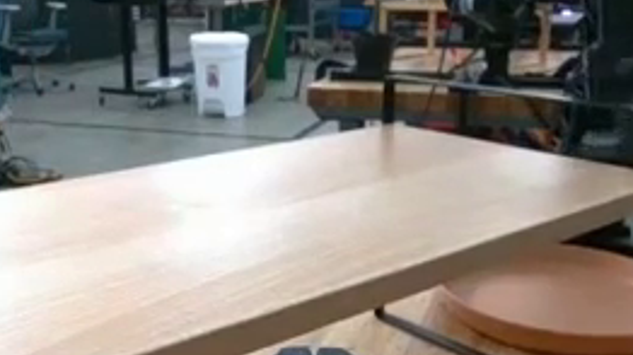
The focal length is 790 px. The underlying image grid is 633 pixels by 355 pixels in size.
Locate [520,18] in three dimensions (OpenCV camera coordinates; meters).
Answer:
(0.463, -0.362, 1.882)

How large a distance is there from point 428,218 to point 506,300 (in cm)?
29.1

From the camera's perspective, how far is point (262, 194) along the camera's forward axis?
1.284 feet

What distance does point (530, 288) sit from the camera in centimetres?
64.9

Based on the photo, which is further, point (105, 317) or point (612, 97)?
point (612, 97)

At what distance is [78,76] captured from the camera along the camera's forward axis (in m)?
5.906

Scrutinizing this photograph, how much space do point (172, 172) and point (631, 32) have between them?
1.506 ft

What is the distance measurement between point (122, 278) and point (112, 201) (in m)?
0.099

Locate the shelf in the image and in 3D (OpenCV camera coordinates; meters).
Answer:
(194,254), at (-0.049, 0.031, 0.308)

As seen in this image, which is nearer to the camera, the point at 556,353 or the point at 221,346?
the point at 221,346

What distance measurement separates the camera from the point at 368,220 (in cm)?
35.6

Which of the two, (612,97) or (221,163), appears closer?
(221,163)

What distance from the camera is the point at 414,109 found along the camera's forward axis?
1.803 meters

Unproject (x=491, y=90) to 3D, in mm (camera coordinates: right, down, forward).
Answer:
(362, -179, 1704)

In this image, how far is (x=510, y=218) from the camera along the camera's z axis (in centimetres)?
36.6

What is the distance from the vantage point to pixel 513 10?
1.865 metres

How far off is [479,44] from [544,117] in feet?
1.184

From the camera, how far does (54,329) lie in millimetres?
241
